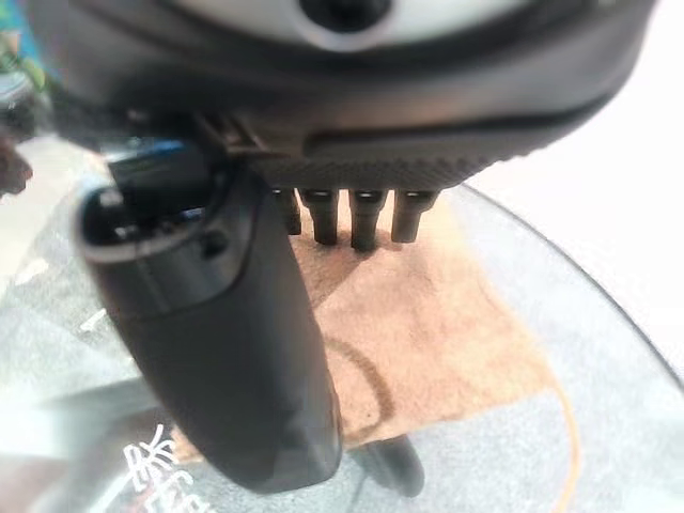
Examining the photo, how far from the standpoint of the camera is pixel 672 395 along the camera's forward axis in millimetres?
164

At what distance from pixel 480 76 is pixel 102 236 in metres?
0.059

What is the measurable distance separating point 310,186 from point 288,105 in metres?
0.035

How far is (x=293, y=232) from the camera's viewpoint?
175 millimetres

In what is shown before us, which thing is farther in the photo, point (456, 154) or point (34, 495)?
point (34, 495)

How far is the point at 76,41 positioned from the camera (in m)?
0.040

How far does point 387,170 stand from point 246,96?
3.5cm

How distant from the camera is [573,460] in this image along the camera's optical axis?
15.3cm

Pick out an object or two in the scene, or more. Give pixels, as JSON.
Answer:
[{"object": "cloth", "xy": [450, 332]}]

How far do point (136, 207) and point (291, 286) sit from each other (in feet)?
0.093

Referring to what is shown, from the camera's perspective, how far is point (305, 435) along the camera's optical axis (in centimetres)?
7.4

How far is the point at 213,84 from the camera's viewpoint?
4.5 cm

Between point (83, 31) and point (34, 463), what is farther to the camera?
point (34, 463)

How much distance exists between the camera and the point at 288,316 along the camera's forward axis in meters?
0.061

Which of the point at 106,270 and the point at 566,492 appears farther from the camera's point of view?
the point at 566,492

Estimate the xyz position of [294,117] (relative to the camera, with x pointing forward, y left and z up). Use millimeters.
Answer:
(50, 7, 23)

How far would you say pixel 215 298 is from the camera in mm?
50

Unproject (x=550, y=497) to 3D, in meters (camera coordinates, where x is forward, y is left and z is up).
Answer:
(0.145, -0.095, -0.105)
